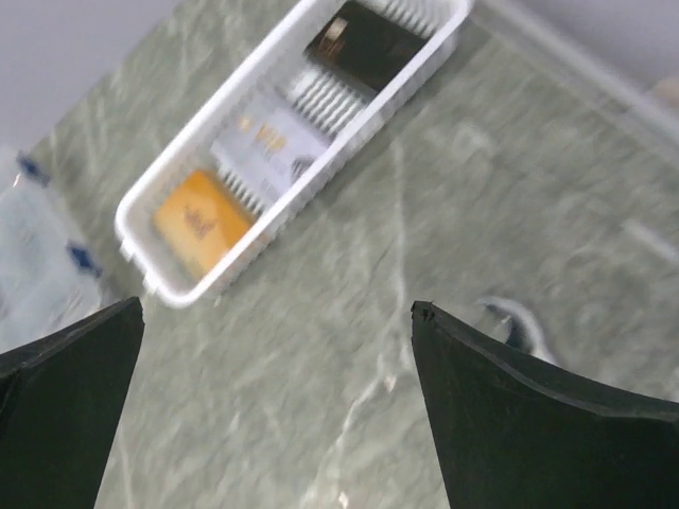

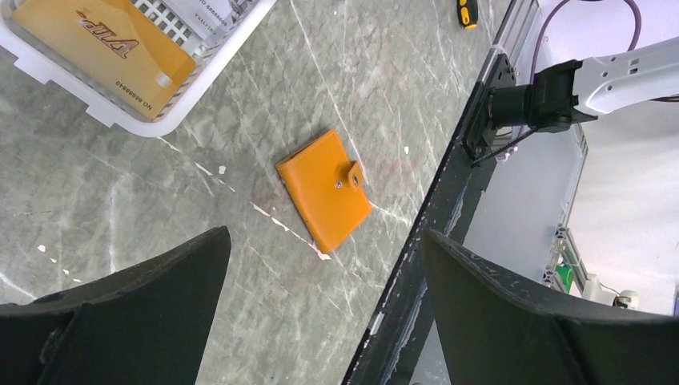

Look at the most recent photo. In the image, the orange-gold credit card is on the left.
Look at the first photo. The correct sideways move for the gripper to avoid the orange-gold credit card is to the right.
